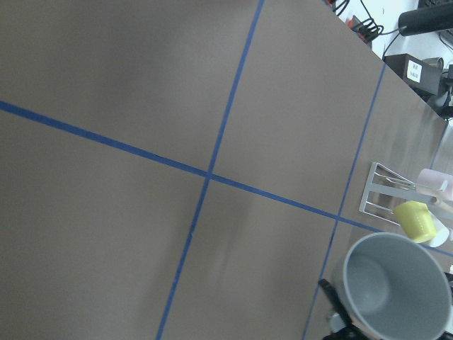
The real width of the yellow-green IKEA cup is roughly 2.6 inches.
